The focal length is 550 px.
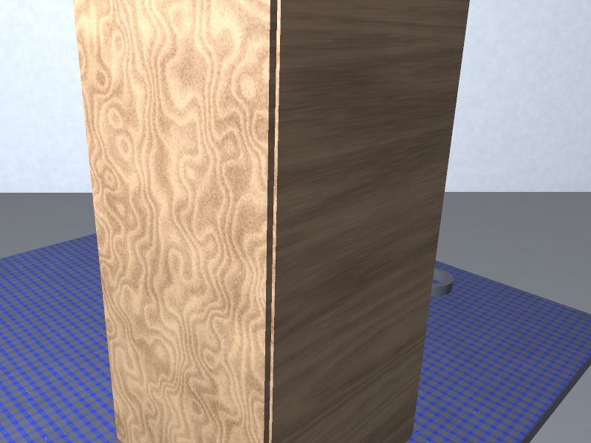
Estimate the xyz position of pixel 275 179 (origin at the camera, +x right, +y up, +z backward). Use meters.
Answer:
(-0.016, 0.033, -0.441)

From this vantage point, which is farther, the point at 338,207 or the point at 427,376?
the point at 427,376

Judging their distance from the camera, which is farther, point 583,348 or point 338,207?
point 583,348

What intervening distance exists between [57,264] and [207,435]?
0.842 m

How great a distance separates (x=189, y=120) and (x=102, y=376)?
58.2 cm

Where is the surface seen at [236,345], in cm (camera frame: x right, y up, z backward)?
(-5.5, -11.7, -52.0)

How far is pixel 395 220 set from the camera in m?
0.597

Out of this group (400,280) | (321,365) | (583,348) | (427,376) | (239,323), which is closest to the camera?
(239,323)

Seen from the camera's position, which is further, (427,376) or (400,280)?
(427,376)

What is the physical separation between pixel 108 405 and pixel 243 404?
0.392m

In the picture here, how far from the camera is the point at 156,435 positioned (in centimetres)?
68.5

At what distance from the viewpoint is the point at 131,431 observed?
0.734m

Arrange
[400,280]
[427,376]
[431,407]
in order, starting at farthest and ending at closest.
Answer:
[427,376] > [431,407] > [400,280]

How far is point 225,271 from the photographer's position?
50.4cm

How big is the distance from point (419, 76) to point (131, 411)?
54.4 centimetres

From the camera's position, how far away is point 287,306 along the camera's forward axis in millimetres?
493

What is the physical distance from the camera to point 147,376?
664mm

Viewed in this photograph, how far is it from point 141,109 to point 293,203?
190 millimetres

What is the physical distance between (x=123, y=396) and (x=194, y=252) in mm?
307

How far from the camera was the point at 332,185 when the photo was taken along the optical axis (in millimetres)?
496

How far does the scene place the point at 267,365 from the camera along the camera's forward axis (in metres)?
0.501

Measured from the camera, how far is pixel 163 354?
623mm

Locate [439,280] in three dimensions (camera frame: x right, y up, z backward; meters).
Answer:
(0.331, -0.137, -1.272)
